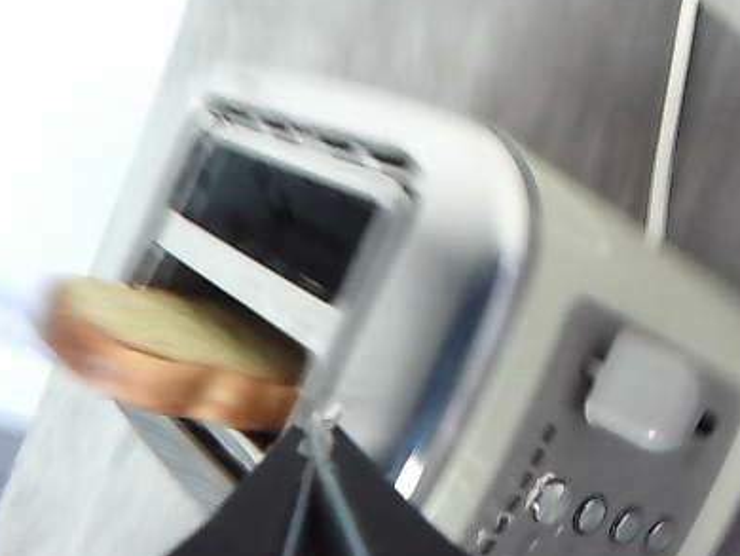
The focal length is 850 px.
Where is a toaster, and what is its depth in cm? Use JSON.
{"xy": [556, 384], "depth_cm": 23.7}
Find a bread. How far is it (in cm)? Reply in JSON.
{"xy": [169, 353], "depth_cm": 27.9}
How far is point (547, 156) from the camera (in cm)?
45.9
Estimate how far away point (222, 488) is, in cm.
29.1
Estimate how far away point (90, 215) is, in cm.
108.4
